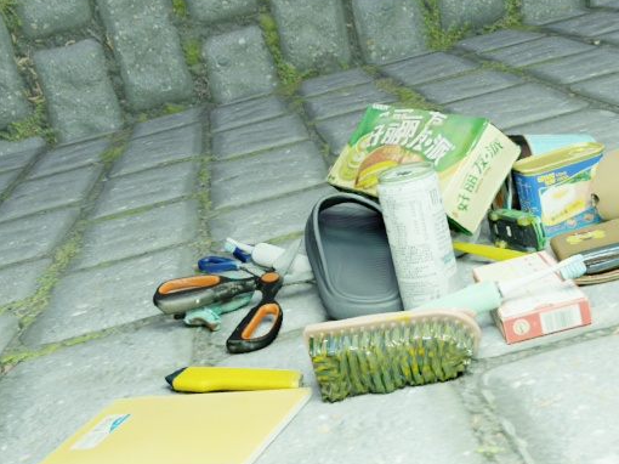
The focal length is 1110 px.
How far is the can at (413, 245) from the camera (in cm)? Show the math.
Edges: (402, 163), (434, 300)
Real size across the view ≈ 13.2 cm
Apparent size = √((434 − 402)² + (300 − 163)²) = 141 px
Depth = focal length × real size ÷ apparent size = 1110 × 13.2 ÷ 141 = 103.9 cm
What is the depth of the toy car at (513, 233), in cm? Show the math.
Edges: (489, 225), (546, 237)
Real size across the view ≈ 6.3 cm
Apparent size = √((546 − 489)² + (237 − 225)²) = 58 px
Depth = focal length × real size ÷ apparent size = 1110 × 6.3 ÷ 58 = 120.6 cm
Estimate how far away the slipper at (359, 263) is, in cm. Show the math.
Edges: (334, 193), (361, 316)
Real size across the view ≈ 13.2 cm
Apparent size = √((361 − 334)² + (316 − 193)²) = 126 px
Depth = focal length × real size ÷ apparent size = 1110 × 13.2 ÷ 126 = 116.3 cm
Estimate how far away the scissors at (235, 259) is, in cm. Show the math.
Edges: (198, 259), (272, 262)
Real size across the view ≈ 9.2 cm
Apparent size = √((272 − 198)² + (262 − 259)²) = 74 px
Depth = focal length × real size ÷ apparent size = 1110 × 9.2 ÷ 74 = 138.0 cm
